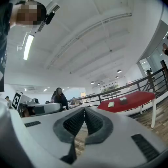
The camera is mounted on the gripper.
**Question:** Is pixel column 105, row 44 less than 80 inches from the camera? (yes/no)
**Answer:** No.

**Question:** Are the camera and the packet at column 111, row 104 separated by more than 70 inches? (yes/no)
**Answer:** No.

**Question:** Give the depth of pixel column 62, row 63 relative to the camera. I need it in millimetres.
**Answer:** 3420 millimetres.

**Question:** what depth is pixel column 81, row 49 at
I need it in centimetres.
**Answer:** 274 centimetres.

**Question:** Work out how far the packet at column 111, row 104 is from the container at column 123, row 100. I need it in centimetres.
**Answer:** 23 centimetres.

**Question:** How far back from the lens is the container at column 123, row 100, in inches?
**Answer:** 28 inches.

